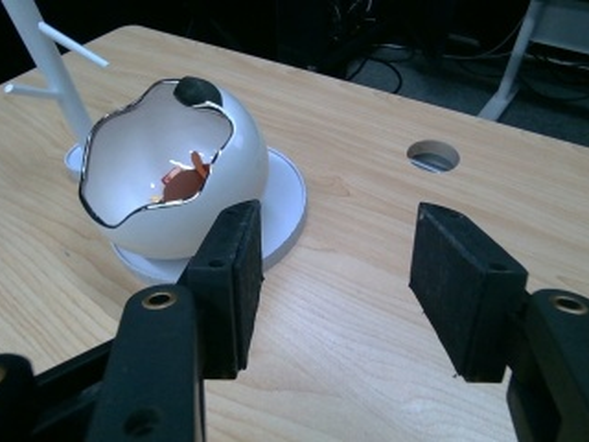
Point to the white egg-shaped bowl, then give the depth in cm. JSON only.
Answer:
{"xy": [173, 181], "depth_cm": 31.4}

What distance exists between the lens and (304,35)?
4.944 feet

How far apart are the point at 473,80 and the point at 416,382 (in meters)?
1.704

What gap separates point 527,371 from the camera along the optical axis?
0.224ft

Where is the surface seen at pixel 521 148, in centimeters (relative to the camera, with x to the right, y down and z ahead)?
(22.4, -7.1, 38.6)

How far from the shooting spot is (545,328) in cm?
6.2

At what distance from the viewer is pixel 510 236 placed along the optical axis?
1.029 ft

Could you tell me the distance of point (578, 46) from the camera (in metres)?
1.309

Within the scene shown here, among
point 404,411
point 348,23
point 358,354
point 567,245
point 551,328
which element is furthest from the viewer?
point 348,23

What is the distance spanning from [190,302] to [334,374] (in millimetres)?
203

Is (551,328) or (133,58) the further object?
(133,58)

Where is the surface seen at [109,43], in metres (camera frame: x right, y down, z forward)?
(-0.279, -0.269, 0.608)

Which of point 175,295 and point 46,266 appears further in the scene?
point 46,266

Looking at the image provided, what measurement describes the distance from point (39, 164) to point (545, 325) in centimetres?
47.2

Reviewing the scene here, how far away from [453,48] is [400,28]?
265mm

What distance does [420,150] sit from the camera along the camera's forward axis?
0.409 meters

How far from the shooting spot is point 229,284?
7.5 centimetres

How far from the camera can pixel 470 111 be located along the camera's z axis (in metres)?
1.508
